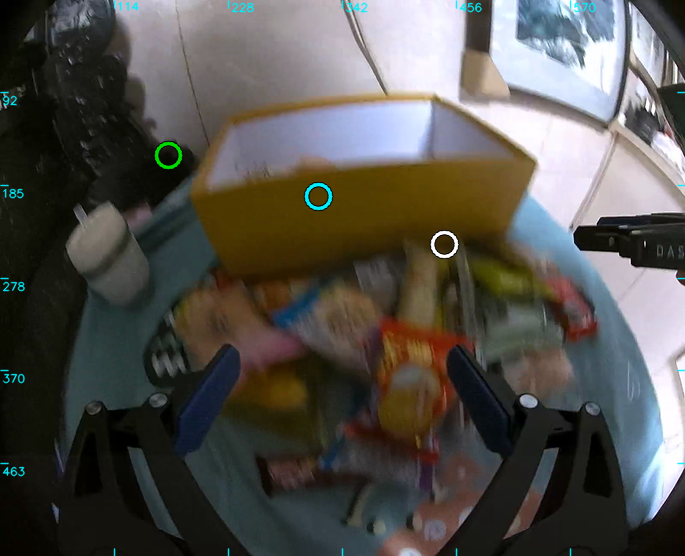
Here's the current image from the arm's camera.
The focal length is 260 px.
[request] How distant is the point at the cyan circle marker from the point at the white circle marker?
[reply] 152 mm
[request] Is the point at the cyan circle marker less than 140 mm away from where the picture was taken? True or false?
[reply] False
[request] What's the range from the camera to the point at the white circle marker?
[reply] 268 mm
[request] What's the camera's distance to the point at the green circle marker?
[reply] 298 mm
